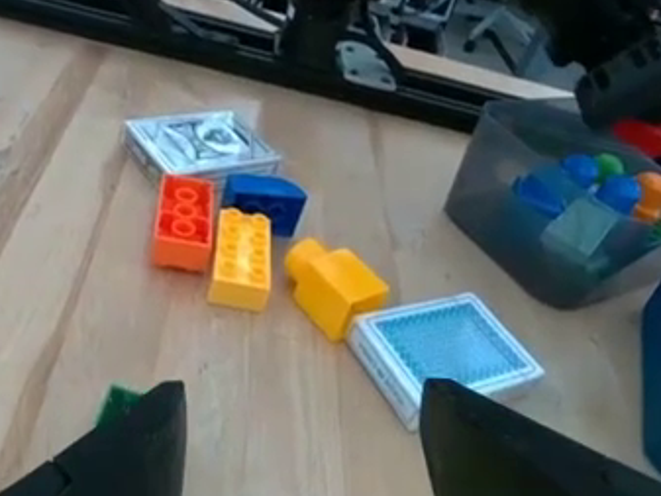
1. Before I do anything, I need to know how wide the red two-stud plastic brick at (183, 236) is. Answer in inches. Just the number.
1.3
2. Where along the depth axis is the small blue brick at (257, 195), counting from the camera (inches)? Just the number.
15.1
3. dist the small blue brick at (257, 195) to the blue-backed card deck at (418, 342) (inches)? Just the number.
5.0
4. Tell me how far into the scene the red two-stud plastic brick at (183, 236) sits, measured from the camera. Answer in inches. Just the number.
13.9
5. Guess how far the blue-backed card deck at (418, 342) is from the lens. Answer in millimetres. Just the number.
342
